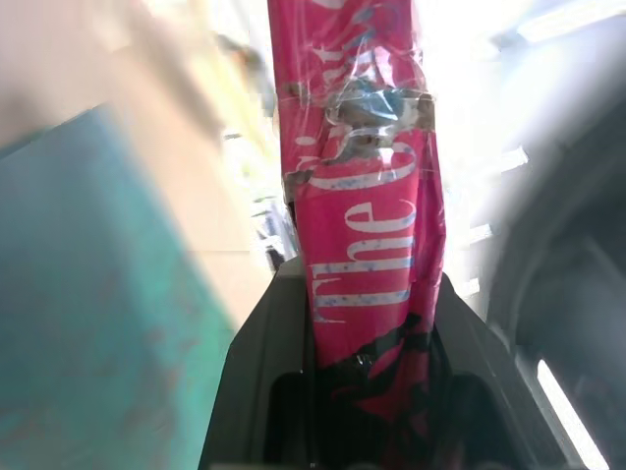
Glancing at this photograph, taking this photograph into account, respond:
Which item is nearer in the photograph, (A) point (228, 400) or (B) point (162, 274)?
(A) point (228, 400)

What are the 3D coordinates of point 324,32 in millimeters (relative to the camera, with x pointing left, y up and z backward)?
(-2, 32, -61)

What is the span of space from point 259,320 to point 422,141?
0.040 meters

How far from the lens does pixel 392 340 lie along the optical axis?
2.38 inches

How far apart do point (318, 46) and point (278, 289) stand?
42mm

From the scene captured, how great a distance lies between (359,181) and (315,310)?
2.1cm

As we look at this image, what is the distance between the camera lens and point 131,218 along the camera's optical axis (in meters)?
0.203

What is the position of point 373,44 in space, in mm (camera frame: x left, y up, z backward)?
(-10, 31, -63)

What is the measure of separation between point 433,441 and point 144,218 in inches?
7.81

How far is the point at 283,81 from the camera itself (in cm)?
6.2

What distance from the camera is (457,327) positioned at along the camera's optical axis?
63 millimetres

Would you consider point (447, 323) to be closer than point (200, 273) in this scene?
Yes

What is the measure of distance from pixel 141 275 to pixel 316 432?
157 mm

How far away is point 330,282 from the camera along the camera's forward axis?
0.195 feet

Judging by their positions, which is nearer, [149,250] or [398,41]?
[398,41]

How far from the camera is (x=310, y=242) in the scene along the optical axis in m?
0.060

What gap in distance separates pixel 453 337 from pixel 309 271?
0.025 metres

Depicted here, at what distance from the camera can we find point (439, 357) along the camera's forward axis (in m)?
0.061

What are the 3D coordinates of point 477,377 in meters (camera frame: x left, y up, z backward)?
(-0.024, -0.021, -0.056)

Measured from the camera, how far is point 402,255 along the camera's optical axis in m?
0.059

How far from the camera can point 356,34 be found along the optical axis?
62 millimetres
